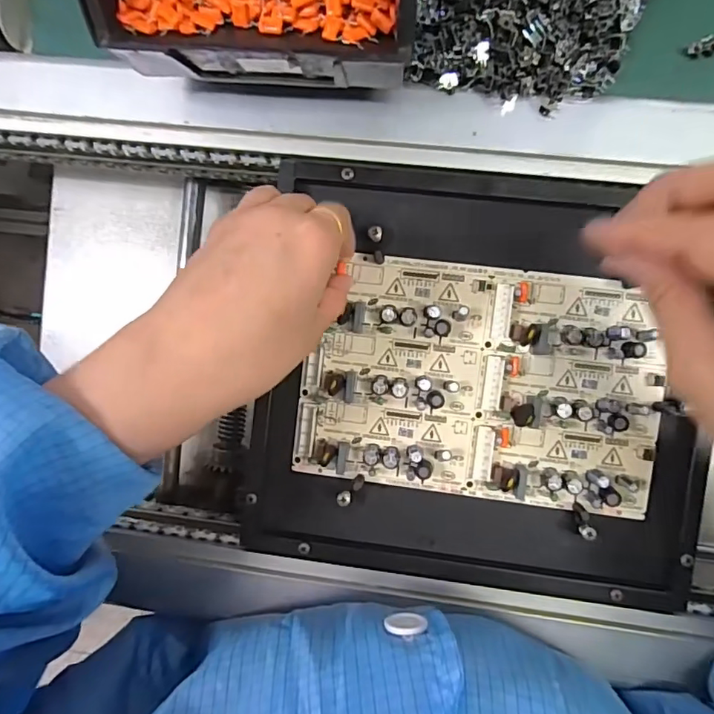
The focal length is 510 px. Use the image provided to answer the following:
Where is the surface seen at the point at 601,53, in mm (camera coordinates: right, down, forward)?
(132, -165, 276)

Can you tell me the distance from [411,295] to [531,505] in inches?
5.67

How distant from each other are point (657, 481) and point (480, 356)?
12.4 cm

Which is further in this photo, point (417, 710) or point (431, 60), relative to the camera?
point (431, 60)

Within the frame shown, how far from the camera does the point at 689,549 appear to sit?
0.939 feet

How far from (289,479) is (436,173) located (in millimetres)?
201

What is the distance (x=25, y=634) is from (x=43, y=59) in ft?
1.05

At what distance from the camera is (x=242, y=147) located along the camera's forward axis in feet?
1.00

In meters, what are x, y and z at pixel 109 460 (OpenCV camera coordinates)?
(-0.096, 0.040, 0.199)

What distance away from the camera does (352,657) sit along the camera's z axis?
0.22m

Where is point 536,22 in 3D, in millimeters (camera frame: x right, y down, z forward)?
(94, -175, 268)

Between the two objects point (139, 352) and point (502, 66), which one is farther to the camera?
point (502, 66)

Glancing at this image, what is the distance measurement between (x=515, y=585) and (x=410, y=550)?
65mm

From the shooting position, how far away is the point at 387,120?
293 mm

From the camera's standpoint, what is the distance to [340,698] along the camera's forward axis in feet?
0.67

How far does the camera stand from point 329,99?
0.29m

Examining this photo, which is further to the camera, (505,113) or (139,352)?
(505,113)

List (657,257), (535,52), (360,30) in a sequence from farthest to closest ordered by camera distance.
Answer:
(535,52), (360,30), (657,257)

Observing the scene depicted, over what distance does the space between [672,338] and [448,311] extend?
0.414ft

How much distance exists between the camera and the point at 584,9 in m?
0.26

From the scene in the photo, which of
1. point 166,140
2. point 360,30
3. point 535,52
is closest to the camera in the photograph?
point 360,30

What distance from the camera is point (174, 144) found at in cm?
31.5

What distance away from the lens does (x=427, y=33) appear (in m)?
0.29
